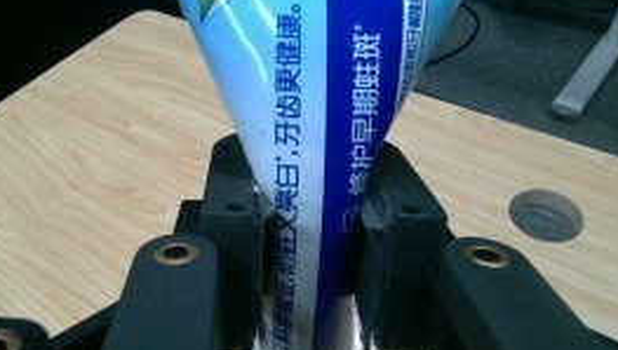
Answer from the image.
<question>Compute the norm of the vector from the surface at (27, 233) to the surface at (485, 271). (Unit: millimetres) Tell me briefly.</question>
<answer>~444 mm</answer>
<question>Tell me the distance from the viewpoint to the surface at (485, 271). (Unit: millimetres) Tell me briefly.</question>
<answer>Roughly 72 mm from the viewpoint.</answer>
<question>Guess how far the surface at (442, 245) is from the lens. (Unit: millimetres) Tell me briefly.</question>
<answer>The surface at (442, 245) sits about 78 mm away.</answer>
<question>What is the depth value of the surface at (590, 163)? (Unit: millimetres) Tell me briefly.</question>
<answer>About 426 mm from the camera.</answer>
